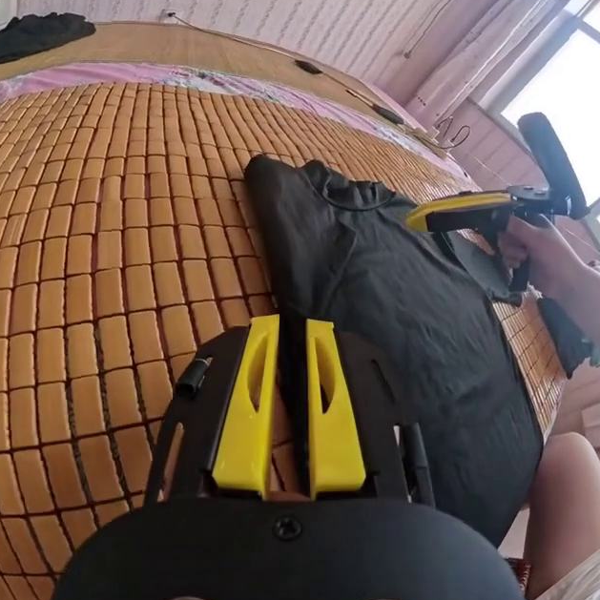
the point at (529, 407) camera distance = 36.0 centimeters.
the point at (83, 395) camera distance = 13.4 centimeters.
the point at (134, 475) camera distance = 12.3 centimeters.
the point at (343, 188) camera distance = 39.3 centimeters.
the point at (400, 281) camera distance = 34.9 centimeters.
